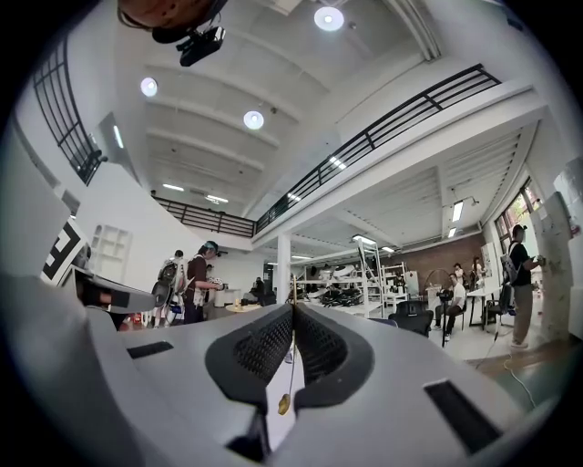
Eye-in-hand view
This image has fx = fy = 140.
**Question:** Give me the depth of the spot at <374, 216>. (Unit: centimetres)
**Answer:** 340.2 centimetres.

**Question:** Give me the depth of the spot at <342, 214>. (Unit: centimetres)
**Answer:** 308.6 centimetres.

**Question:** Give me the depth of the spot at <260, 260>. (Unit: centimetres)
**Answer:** 725.6 centimetres.

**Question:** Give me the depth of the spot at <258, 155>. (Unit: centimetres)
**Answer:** 612.8 centimetres.

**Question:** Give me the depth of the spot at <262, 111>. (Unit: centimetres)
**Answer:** 413.5 centimetres.

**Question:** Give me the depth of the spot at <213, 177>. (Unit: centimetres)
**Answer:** 710.8 centimetres.

